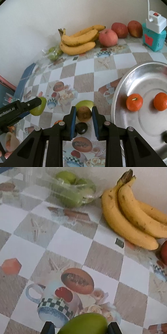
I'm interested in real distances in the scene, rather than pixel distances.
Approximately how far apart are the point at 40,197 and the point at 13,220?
0.328 ft

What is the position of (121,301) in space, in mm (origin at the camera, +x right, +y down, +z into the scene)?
(62, 79, 223)

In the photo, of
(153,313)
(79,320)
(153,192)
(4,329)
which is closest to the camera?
(79,320)

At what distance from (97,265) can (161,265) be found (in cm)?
17.6

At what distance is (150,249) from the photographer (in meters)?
0.309

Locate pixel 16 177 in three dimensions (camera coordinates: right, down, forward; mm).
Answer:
(-174, -210, 346)

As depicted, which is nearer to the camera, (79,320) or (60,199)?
(79,320)

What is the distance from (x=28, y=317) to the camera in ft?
0.545

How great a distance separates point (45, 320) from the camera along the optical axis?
0.561 ft

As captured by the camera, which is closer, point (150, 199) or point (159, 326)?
point (159, 326)

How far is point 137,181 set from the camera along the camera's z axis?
0.348 metres

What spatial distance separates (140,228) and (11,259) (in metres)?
0.252

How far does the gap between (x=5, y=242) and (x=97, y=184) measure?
28.7cm

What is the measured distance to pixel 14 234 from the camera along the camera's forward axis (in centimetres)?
23.2

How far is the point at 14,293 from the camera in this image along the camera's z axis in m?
0.178

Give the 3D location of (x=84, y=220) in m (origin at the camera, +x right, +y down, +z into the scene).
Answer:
(0.002, -0.064, 0.308)

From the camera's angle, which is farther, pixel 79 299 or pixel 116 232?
pixel 116 232

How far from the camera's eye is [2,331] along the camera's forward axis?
143 millimetres

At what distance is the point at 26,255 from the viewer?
21.8 centimetres

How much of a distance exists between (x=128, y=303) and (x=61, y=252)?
0.449ft

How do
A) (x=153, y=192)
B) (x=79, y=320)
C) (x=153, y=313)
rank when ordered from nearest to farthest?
(x=79, y=320) → (x=153, y=313) → (x=153, y=192)

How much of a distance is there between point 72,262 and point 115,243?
0.107 meters

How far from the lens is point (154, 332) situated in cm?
20.8
